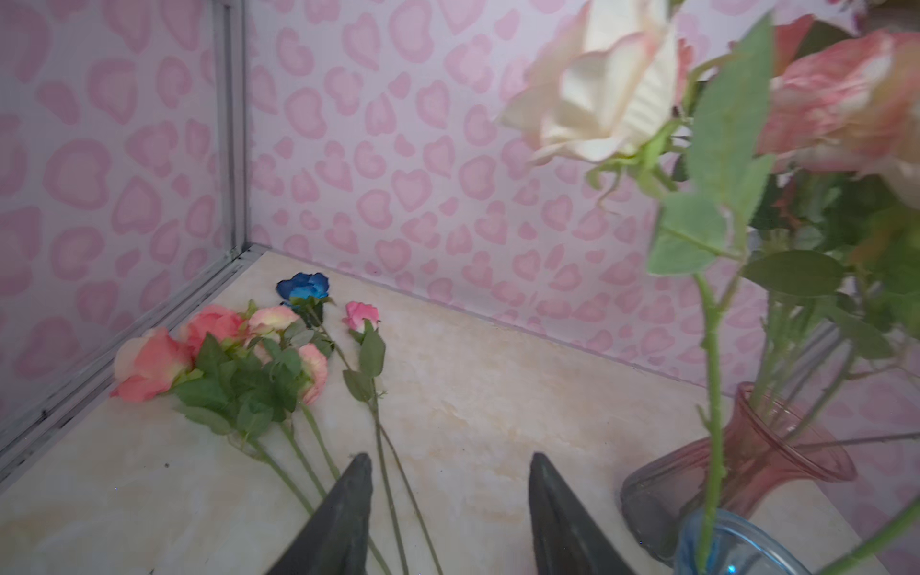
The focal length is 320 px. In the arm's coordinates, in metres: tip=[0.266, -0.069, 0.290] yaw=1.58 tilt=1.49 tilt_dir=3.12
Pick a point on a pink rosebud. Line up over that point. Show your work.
Pink rosebud: pixel (311, 356)
Where the gripper would land: below the image
Gap right in the image ≈ -0.098 m
Gap up in the image ≈ 0.244 m
Image right, in the arm's axes = (cos(yaw), sin(yaw)) = (cos(1.58), sin(1.58)) = (-0.009, 1.000)
Image up, in the arm's axes = (-sin(yaw), cos(yaw)) = (-1.000, -0.009)
Move = gap right × image right + gap up × image up = -0.098 × (-0.009, 1.000) + 0.244 × (-1.000, -0.009) = (-0.243, -0.100) m
New position = tip + move = (0.266, -0.069) + (-0.243, -0.100) = (0.023, -0.169) m
Length of the move = √((-0.243)² + (-0.100)²) = 0.263 m
Lined up already (within 0.02 m)? 0.263 ≥ 0.02, so no
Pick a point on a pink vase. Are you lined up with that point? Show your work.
Pink vase: pixel (662, 489)
Where the gripper would land: below the image
Gap right in the image ≈ 0.342 m
Gap up in the image ≈ 0.150 m
Image right, in the arm's axes = (cos(yaw), sin(yaw)) = (cos(1.58), sin(1.58)) = (-0.009, 1.000)
Image up, in the arm's axes = (-sin(yaw), cos(yaw)) = (-1.000, -0.009)
Move = gap right × image right + gap up × image up = 0.342 × (-0.009, 1.000) + 0.150 × (-1.000, -0.009) = (-0.153, 0.341) m
New position = tip + move = (0.266, -0.069) + (-0.153, 0.341) = (0.113, 0.272) m
Length of the move = √((-0.153)² + 0.341²) = 0.374 m
Lined up (within 0.02 m)? 0.374 ≥ 0.02, so no
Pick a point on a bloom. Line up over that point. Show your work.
Bloom: pixel (151, 358)
Where the gripper would land: below the image
Gap right in the image ≈ -0.246 m
Gap up in the image ≈ 0.197 m
Image right, in the arm's axes = (cos(yaw), sin(yaw)) = (cos(1.58), sin(1.58)) = (-0.009, 1.000)
Image up, in the arm's axes = (-sin(yaw), cos(yaw)) = (-1.000, -0.009)
Move = gap right × image right + gap up × image up = -0.246 × (-0.009, 1.000) + 0.197 × (-1.000, -0.009) = (-0.195, -0.248) m
New position = tip + move = (0.266, -0.069) + (-0.195, -0.248) = (0.071, -0.317) m
Length of the move = √((-0.195)² + (-0.248)²) = 0.315 m
Lined up already (within 0.02 m)? 0.315 ≥ 0.02, so no
